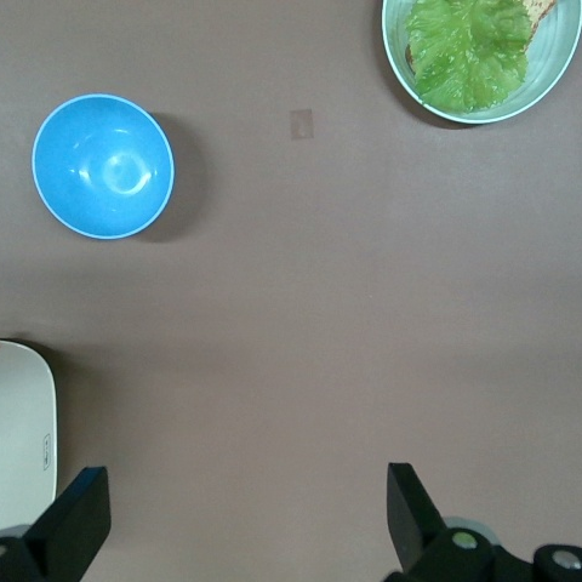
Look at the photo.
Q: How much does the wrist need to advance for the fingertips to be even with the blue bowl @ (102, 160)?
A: Approx. 33.6 cm
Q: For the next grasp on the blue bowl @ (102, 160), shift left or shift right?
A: Left
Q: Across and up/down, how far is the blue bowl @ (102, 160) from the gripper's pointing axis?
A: 17.4 cm left, 17.4 cm up
